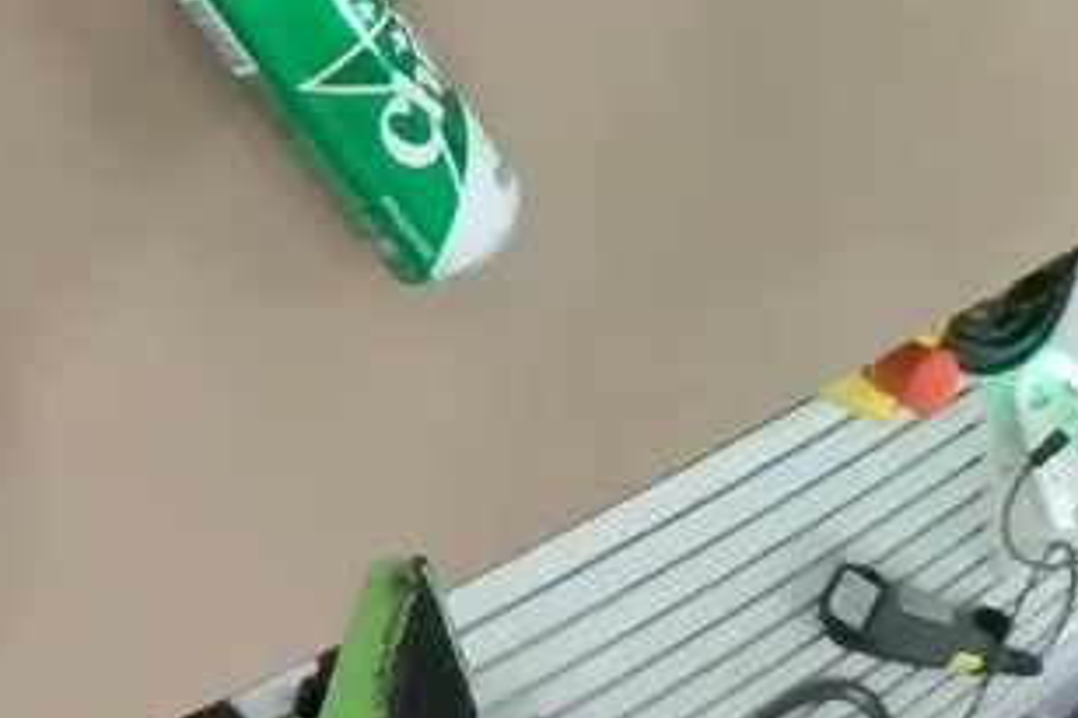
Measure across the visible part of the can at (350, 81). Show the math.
Actual size ≈ 4.8 cm
Opposite edges: (283, 129), (414, 36)
Size in the image = √((414 - 283)² + (129 - 36)²) = 161 px
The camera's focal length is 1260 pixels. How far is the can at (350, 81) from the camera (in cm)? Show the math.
Distance from the camera = focal length × actual size / size in the image = 1260 × 4.8 / 161 = 37.6 cm
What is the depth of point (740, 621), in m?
0.748
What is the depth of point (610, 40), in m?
0.457
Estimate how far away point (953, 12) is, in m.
0.553
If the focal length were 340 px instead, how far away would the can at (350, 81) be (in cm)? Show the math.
Distance from the camera = focal length × actual size / size in the image = 340 × 4.8 / 161 = 10.1 cm
